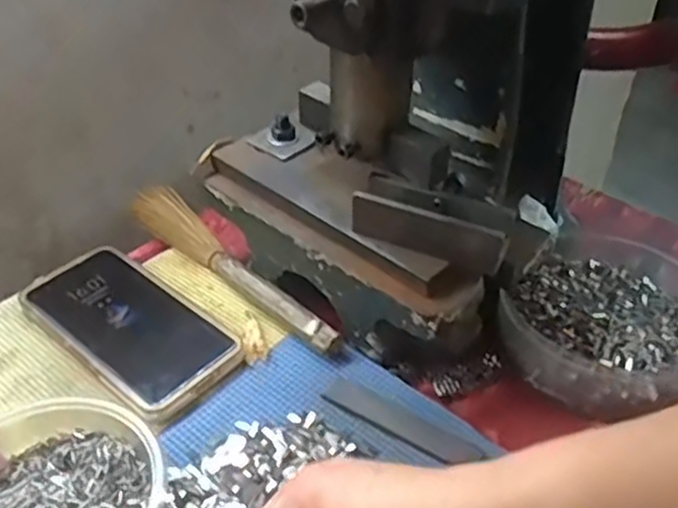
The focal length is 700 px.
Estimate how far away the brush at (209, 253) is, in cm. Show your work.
Opposite edges: (142, 190), (329, 353)
Actual size across the line of sight ≈ 17.9 cm
Size in pixels = √((329 - 142)² + (353 - 190)²) = 248 px
Distance from the camera = focal length × actual size / size in pixels = 700 × 17.9 / 248 = 50.5 cm
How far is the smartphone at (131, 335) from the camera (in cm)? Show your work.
Opposite edges: (61, 267), (204, 391)
Actual size across the line of sight ≈ 12.4 cm
Size in pixels = √((204 - 61)² + (391 - 267)²) = 189 px
Distance from the camera = focal length × actual size / size in pixels = 700 × 12.4 / 189 = 45.9 cm
